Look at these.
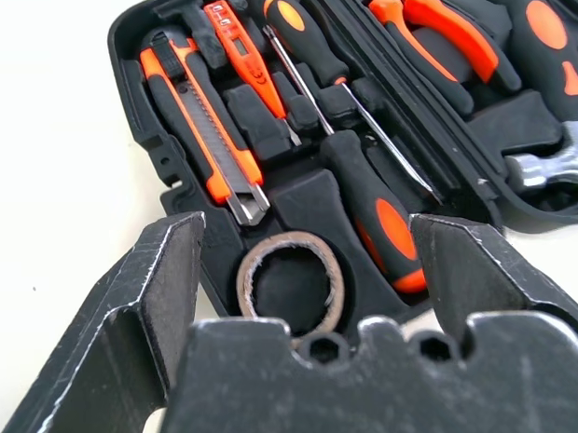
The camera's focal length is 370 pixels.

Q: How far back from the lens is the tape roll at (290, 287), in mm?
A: Looks like 180 mm.
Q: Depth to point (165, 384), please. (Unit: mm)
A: That's 66 mm.
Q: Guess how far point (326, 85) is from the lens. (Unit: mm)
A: Close to 221 mm.
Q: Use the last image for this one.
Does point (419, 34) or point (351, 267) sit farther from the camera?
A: Point (419, 34) is further.
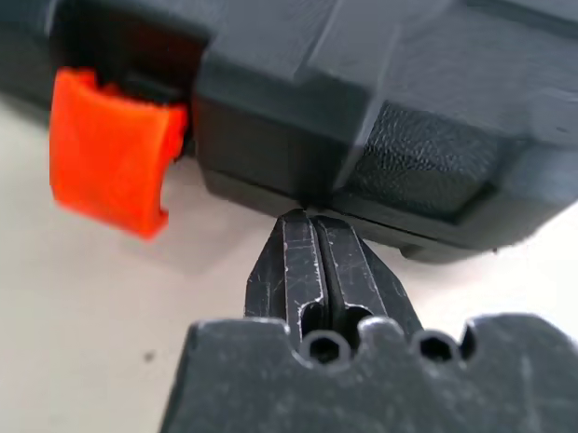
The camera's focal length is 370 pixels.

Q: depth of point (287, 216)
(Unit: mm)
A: The camera is 86 mm from point (287, 216).
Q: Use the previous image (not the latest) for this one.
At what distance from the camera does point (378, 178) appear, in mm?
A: It's roughly 193 mm from the lens.
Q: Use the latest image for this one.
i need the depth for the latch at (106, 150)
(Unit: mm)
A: Roughly 80 mm from the viewpoint.
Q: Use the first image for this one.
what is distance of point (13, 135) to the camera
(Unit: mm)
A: Point (13, 135) sits about 237 mm away.
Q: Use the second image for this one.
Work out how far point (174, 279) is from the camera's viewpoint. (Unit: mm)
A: Roughly 116 mm.
